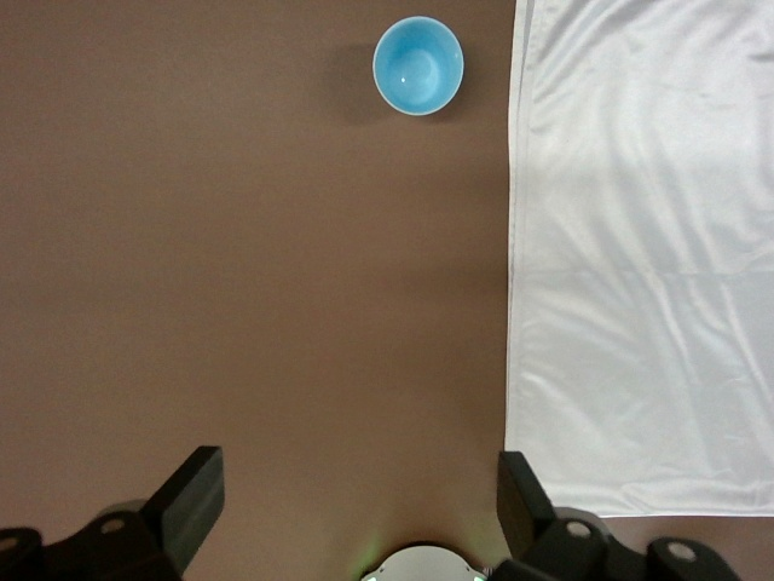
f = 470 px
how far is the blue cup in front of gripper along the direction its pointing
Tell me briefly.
Around 31.8 cm to go.

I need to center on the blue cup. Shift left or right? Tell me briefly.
My answer: right.

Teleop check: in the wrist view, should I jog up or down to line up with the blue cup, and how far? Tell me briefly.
Just 27.1 cm up.

